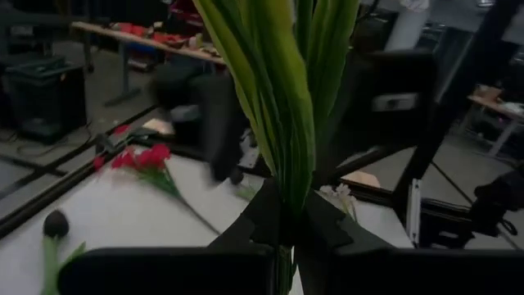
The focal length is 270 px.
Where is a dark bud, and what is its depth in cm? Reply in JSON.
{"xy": [55, 222], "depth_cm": 40.5}
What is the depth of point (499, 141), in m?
4.20
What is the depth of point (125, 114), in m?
2.87
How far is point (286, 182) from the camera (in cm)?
9.1
